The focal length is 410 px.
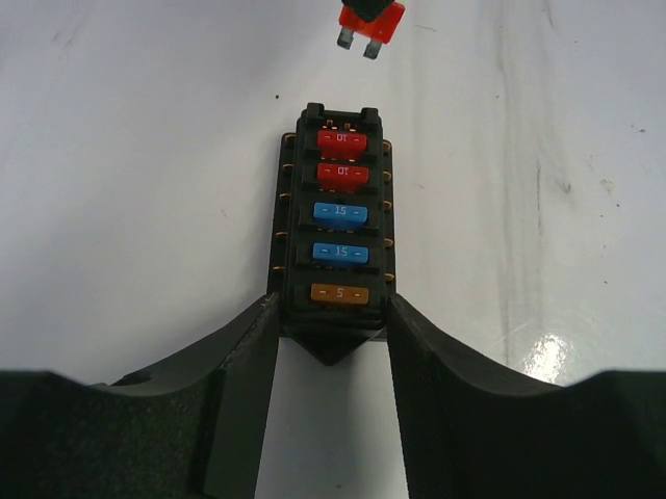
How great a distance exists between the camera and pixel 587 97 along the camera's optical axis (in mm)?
226

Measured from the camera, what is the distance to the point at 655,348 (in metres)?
0.176

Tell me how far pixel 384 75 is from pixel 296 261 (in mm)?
132

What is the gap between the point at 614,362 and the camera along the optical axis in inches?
6.76

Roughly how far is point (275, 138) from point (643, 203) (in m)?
0.187

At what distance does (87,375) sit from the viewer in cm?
15.0

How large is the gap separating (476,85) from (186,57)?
0.155 meters

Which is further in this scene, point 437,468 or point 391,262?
point 391,262

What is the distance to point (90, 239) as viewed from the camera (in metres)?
0.169

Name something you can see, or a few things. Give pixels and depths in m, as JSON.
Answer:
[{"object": "fuse box", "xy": [336, 240], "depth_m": 0.147}]

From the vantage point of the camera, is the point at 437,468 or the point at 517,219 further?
the point at 517,219

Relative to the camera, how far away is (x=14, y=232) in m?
0.167

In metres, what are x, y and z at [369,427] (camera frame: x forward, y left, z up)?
(0.153, -0.014, -0.067)

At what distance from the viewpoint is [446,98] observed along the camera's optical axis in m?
0.217

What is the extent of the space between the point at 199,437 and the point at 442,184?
6.44 inches

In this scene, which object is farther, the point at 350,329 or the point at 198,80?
the point at 198,80

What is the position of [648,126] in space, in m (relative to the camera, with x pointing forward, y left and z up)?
(0.223, -0.175, 0.069)

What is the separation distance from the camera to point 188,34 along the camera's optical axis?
0.708ft
